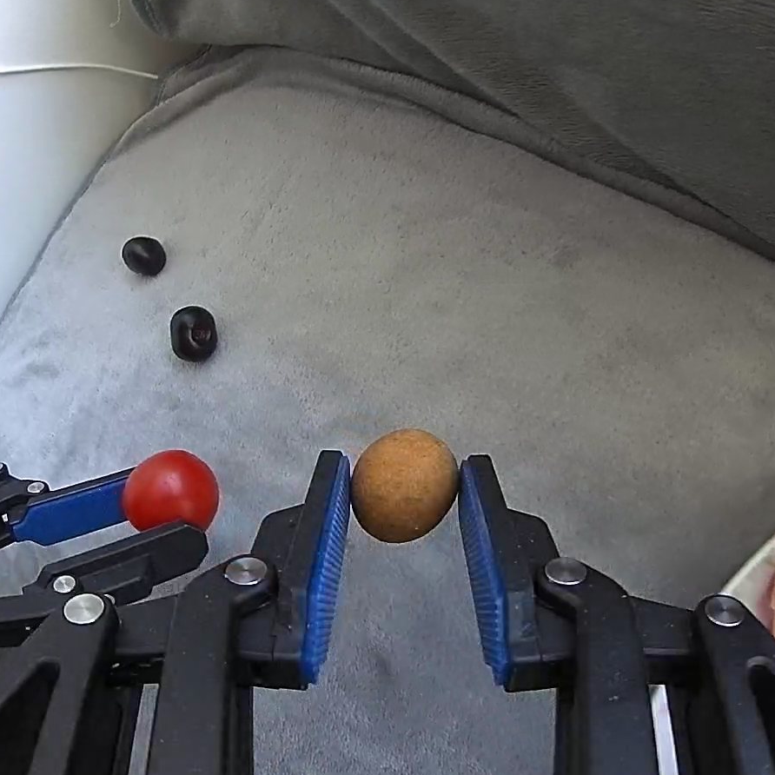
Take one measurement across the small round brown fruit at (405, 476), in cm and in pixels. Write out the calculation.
Actual size ≈ 2.6 cm
Edges: (405, 429), (405, 542)
Apparent size = 542 − 429 = 113 px
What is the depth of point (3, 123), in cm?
25.7
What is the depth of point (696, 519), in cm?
14.4
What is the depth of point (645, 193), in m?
0.193
